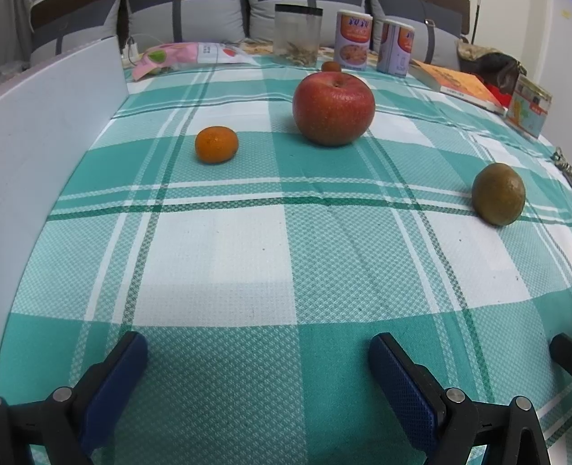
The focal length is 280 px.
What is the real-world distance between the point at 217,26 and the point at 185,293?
1.285 meters

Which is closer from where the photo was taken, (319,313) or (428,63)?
(319,313)

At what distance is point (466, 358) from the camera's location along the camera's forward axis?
0.107 metres

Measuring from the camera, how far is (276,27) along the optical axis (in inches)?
15.71

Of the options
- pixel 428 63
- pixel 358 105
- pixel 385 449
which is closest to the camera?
pixel 385 449

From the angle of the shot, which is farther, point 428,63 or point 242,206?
point 428,63

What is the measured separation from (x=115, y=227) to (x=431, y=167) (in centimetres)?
25.2

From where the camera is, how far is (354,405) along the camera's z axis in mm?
93

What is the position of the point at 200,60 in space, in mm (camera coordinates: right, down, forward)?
(-135, -299, 397)

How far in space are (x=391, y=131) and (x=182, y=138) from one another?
204 millimetres

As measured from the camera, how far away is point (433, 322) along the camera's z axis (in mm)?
120

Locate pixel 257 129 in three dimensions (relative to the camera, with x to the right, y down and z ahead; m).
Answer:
(-0.024, -0.092, 0.238)

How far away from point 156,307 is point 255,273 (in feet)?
0.168

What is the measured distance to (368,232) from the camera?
15.9cm

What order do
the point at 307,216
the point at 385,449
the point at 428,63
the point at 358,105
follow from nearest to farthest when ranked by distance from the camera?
1. the point at 385,449
2. the point at 307,216
3. the point at 358,105
4. the point at 428,63

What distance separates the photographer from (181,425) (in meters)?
0.082

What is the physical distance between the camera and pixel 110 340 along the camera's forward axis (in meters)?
0.101

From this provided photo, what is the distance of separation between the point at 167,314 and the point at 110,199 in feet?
0.349

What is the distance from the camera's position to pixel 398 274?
139mm

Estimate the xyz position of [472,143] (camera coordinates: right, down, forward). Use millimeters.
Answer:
(243, -120, 288)

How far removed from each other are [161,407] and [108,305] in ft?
0.193

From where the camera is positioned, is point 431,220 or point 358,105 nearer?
point 431,220

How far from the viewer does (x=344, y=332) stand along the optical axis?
0.378 ft
